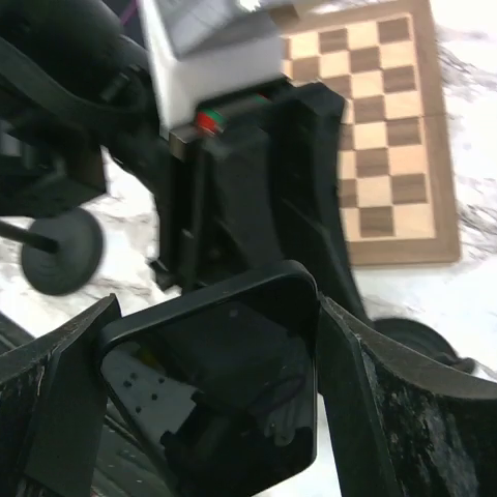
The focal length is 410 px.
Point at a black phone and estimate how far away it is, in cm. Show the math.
Location: (208, 372)
Edge pixels: (130, 426), (314, 361)
Apparent span = sqrt((314 - 130)**2 + (426 - 361)**2) = 195 px
Actual span ~ 6.4 cm
Distance from the camera = focal length * actual span / apparent span = 410 * 6.4 / 195 = 13.5 cm
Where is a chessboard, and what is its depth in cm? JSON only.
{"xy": [372, 52], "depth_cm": 42.0}
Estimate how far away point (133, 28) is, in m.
0.537
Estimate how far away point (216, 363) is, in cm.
12.5
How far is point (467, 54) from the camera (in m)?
0.418
